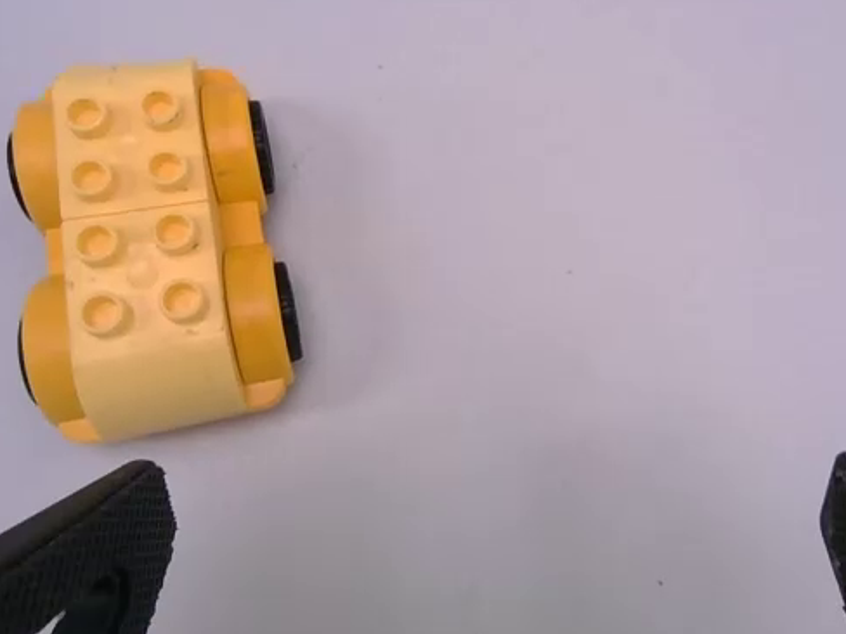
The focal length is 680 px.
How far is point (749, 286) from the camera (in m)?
0.226
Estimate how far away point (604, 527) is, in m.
0.192
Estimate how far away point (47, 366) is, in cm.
14.6
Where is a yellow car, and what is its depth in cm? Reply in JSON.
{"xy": [143, 369], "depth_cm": 14.7}
